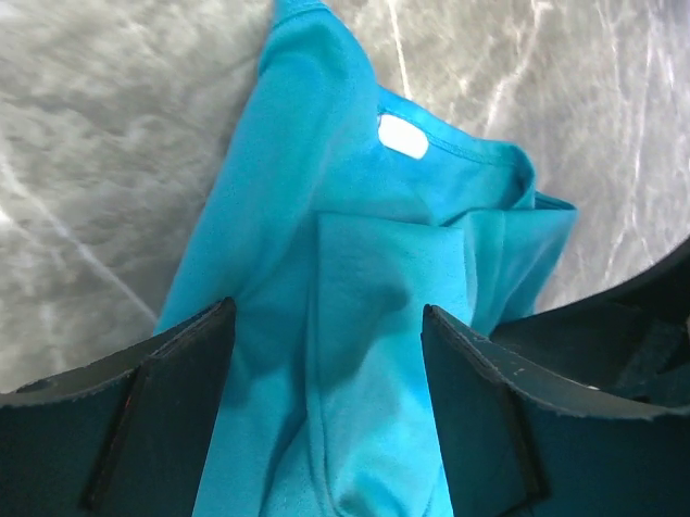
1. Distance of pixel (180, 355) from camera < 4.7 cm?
Nope
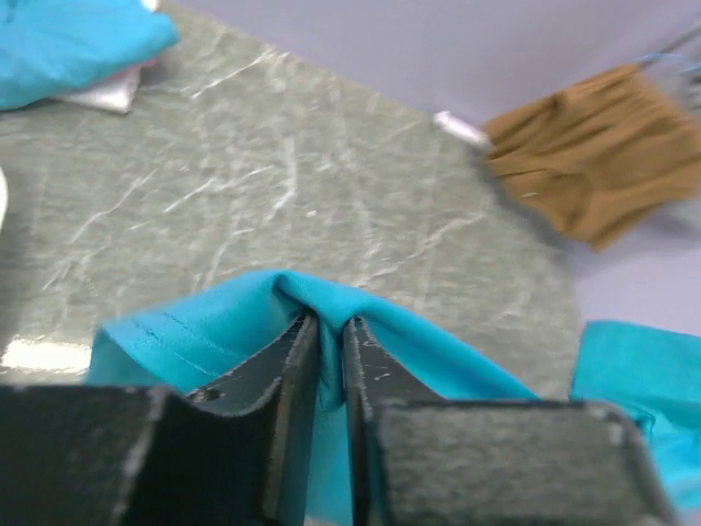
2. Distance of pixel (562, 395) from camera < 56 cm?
Nope
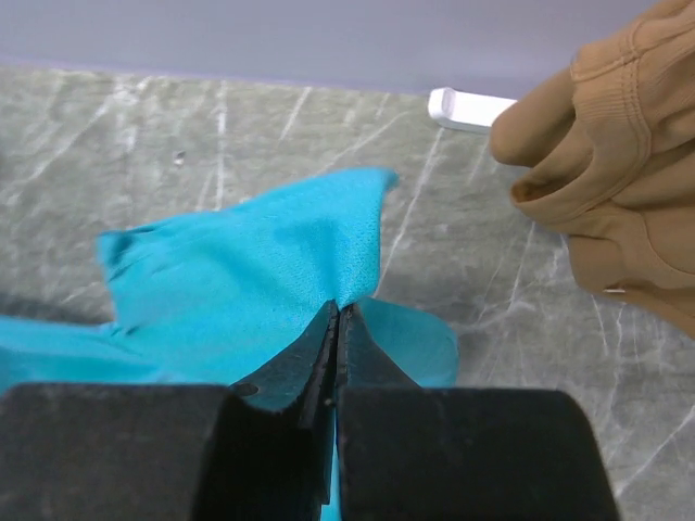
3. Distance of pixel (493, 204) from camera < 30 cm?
Nope
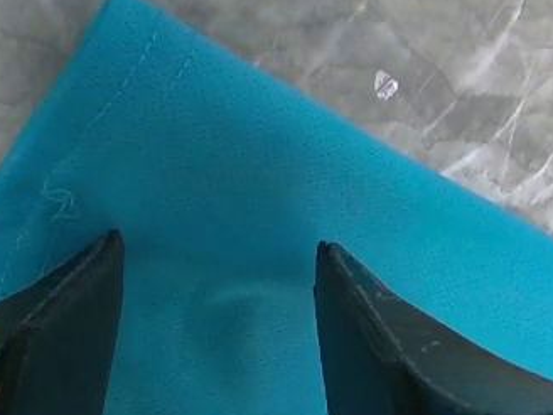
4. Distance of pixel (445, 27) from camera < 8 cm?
Nope
